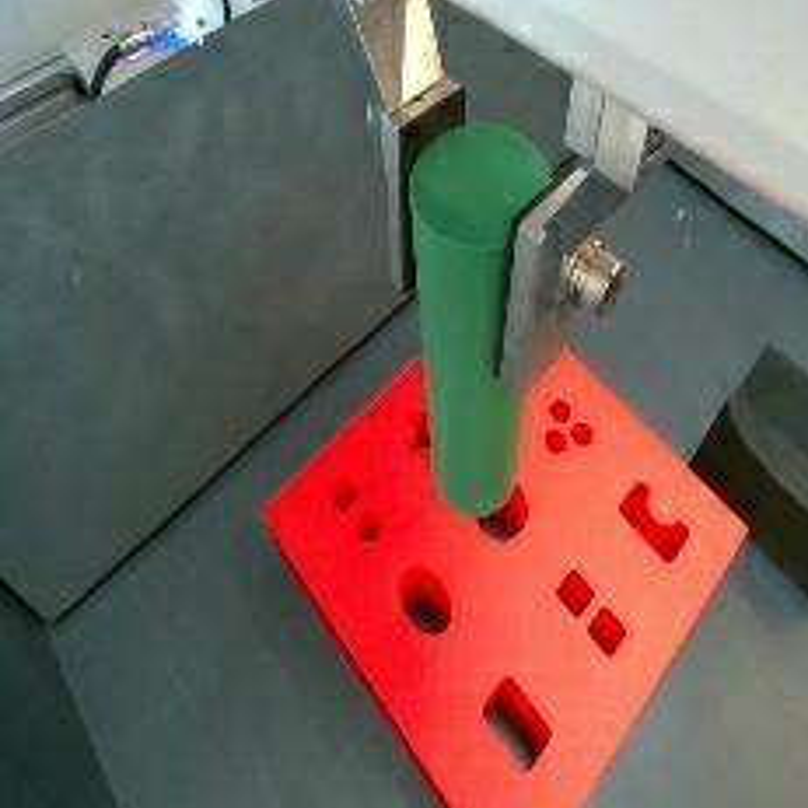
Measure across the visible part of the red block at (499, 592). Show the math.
Real size: about 22.9 cm
Edge pixels: (383, 709), (655, 437)
Apparent size = sqrt((655 - 383)^2 + (709 - 437)^2) = 385 px
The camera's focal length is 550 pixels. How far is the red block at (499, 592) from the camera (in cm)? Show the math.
Distance = focal length * real size / apparent size = 550 * 22.9 / 385 = 32.7 cm
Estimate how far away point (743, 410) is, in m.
0.447
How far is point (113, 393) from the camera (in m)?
0.370
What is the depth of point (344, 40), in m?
0.434
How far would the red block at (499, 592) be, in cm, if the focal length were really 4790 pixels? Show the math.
Distance = focal length * real size / apparent size = 4790 * 22.9 / 385 = 284.9 cm
